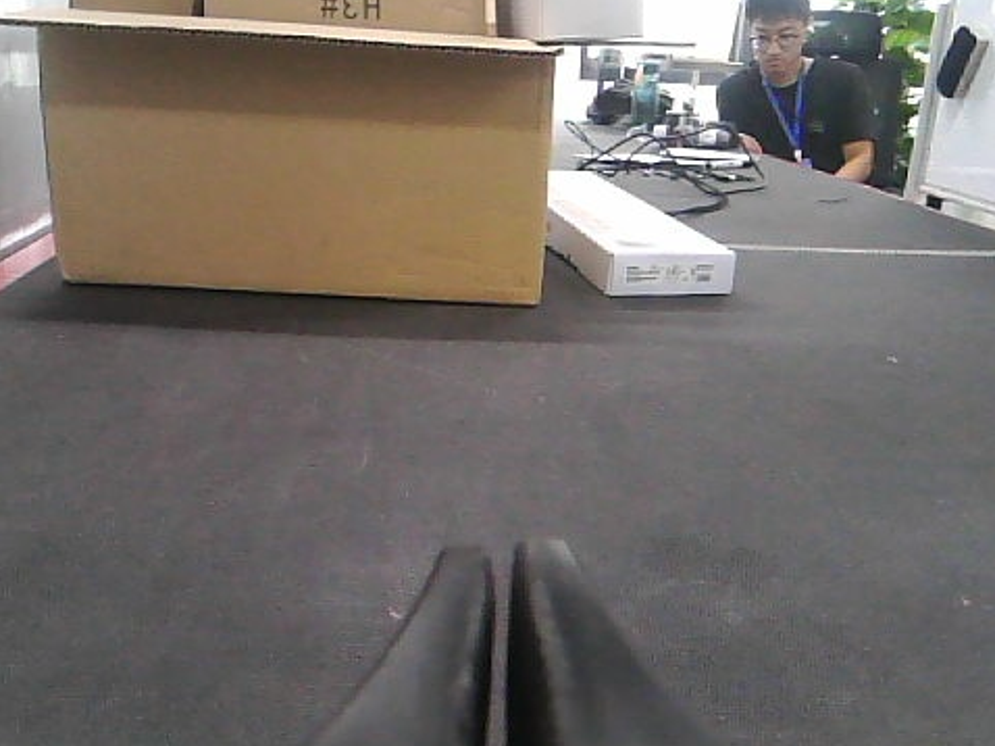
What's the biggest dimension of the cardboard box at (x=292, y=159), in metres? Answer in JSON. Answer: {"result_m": 0.444}
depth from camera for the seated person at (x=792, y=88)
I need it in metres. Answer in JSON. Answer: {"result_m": 3.160}
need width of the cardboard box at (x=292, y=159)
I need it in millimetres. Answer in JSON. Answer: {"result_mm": 248}
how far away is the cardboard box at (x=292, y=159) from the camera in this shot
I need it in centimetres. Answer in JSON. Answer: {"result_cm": 93.3}
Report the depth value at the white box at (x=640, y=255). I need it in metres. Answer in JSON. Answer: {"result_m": 1.048}
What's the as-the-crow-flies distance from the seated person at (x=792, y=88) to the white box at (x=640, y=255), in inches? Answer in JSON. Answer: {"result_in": 92.3}
